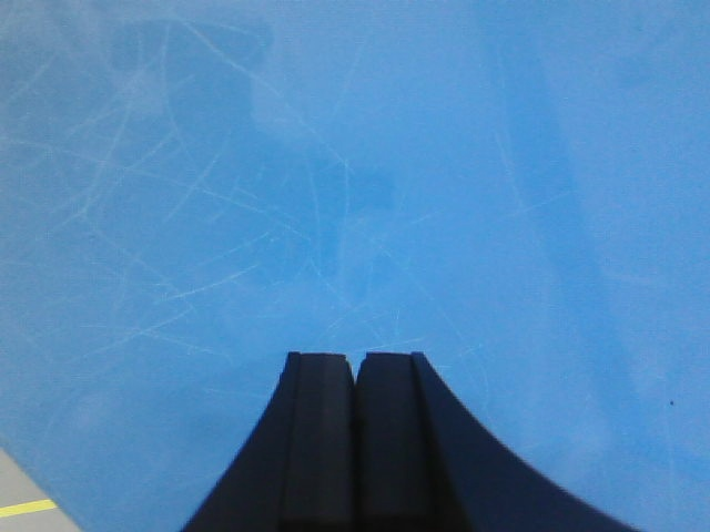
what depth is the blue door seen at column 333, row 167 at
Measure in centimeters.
19.4
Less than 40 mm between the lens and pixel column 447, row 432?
Nope.
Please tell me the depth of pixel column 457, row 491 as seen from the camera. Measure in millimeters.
68
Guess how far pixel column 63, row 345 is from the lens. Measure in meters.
0.193
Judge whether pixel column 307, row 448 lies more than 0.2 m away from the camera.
Nope.
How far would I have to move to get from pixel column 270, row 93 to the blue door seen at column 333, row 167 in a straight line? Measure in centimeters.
3.3
